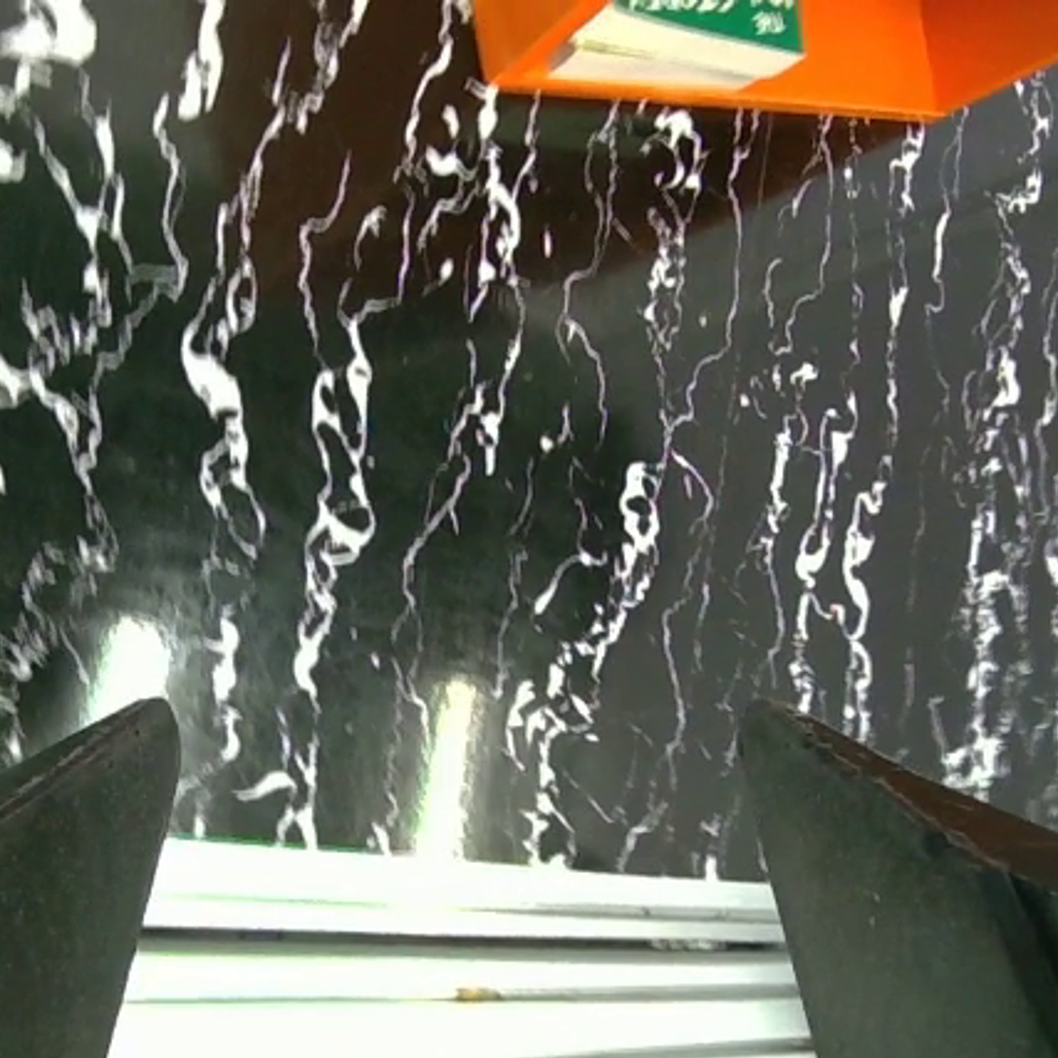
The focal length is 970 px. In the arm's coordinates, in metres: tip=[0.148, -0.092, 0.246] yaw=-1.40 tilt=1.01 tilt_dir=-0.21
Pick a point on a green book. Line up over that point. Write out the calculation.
Green book: at (677, 43)
Spot straight below the gripper: (137, 674)
Offset right in the picture ≈ 0.218 m
Offset up in the picture ≈ 0.287 m
Picture right, in the arm's axes = (cos(yaw), sin(yaw)) = (cos(-1.40), sin(-1.40)) = (0.170, -0.985)
Picture up, in the arm's axes = (-sin(yaw), cos(yaw)) = (0.985, 0.170)
Move = offset right × picture right + offset up × picture up = 0.218 × (0.170, -0.985) + 0.287 × (0.985, 0.170) = (0.320, -0.166) m
Target = tip + move = (0.148, -0.092) + (0.320, -0.166) = (0.468, -0.258) m
Length of the move = √(0.320² + (-0.166)²) = 0.360 m
Lined up before moving (within 0.02 m)? 0.360 ≥ 0.02, so no
